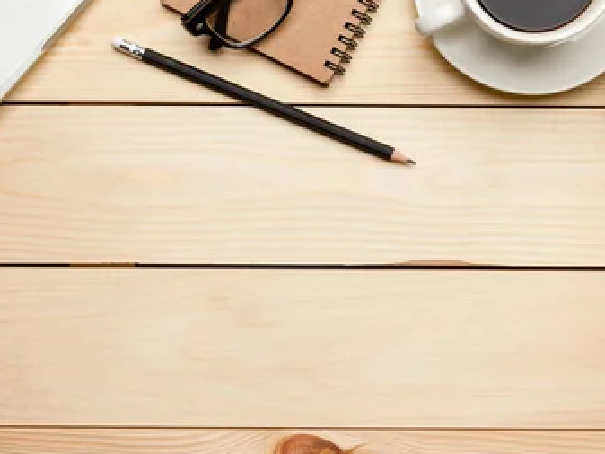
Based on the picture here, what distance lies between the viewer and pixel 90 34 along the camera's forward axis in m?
0.74

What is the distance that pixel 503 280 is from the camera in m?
0.73

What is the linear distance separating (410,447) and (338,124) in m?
0.26

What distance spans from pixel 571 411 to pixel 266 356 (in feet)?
0.81

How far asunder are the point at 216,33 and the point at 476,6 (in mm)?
204

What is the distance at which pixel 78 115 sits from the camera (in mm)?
744

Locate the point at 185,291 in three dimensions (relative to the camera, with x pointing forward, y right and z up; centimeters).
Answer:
(74, -9, -5)

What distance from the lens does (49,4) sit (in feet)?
2.36

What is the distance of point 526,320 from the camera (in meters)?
0.73

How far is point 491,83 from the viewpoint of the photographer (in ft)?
2.31

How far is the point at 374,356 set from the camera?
73 cm

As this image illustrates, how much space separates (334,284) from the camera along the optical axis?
28.9 inches

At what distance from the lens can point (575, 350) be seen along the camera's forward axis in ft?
2.39

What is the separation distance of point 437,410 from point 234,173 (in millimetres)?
250

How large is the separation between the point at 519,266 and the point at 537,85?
14cm

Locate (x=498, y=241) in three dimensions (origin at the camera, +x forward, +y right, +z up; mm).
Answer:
(726, 156, -11)

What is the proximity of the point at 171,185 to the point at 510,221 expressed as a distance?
0.27 meters

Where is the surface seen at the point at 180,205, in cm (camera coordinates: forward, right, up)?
(74, -10, 2)
